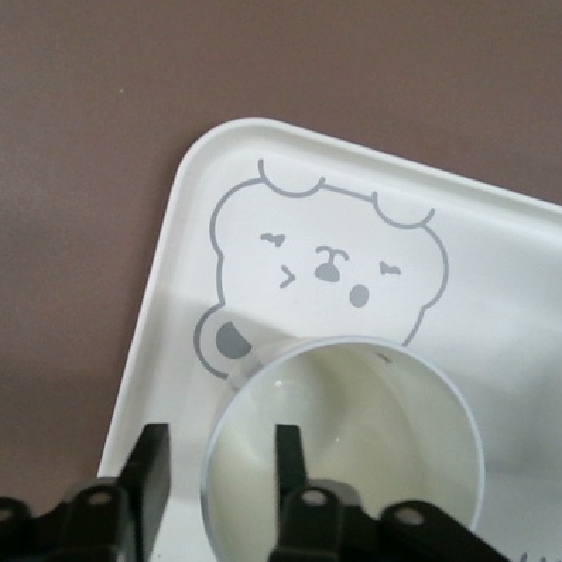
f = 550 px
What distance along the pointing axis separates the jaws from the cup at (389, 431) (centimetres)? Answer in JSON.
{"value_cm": 2.7}
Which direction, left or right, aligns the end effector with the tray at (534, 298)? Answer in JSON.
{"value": "right"}
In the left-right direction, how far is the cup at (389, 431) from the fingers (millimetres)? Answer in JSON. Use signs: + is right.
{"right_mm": 57}
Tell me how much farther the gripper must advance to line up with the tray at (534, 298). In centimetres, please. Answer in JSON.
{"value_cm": 7.7}
